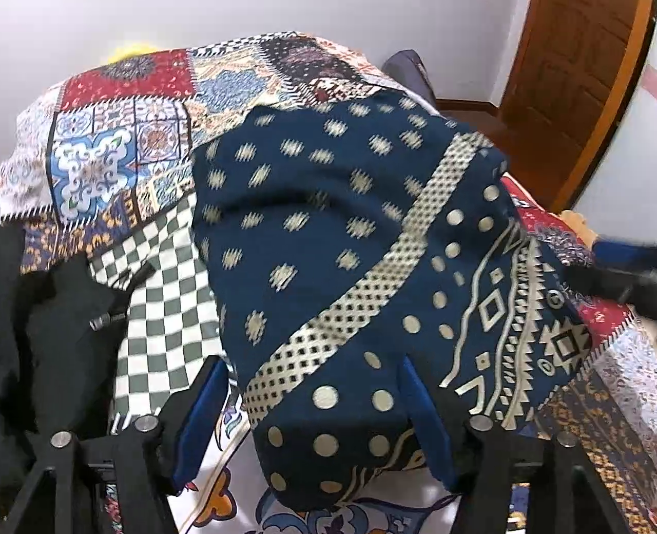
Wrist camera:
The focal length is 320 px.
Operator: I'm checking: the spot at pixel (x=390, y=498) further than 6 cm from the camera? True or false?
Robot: True
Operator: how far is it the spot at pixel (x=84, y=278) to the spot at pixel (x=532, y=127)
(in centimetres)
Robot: 216.7
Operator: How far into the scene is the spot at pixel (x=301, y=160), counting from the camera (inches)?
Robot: 5.9
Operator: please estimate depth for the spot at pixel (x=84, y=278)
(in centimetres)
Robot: 23.2
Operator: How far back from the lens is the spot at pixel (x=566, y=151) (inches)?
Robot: 52.3
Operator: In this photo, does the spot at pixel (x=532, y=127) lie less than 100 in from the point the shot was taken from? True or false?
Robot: True
